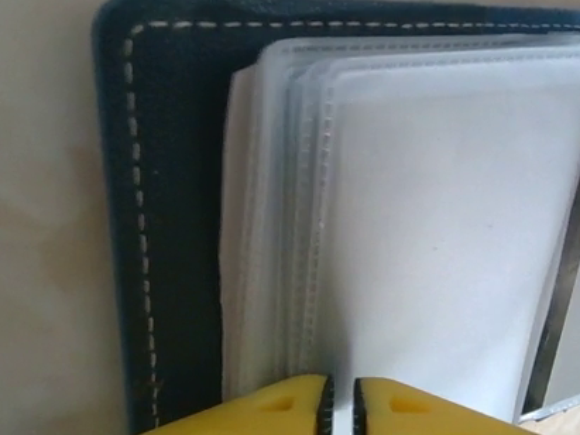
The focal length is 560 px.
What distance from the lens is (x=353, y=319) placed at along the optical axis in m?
0.082

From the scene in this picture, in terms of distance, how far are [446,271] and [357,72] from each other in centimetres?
3.8

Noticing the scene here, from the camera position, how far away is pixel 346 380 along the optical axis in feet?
0.285

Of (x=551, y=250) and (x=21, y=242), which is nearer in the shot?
(x=21, y=242)

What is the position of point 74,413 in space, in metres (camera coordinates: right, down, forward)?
(-0.031, 0.028, 0.083)

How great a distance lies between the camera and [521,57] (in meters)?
0.077

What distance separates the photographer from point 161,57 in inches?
2.51

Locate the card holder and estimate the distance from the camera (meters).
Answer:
[164,209], 0.070 meters

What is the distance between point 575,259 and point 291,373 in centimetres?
6.9

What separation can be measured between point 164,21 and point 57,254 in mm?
33

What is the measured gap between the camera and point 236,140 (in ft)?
0.223

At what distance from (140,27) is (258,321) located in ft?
0.130

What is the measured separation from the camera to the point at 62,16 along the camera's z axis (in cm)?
6.3

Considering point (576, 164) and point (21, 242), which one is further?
point (576, 164)

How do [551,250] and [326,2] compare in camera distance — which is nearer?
[326,2]

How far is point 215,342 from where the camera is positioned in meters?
0.081

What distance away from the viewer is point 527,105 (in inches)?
3.19

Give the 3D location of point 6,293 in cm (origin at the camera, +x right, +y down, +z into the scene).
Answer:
(-3.5, 0.9, 7.2)
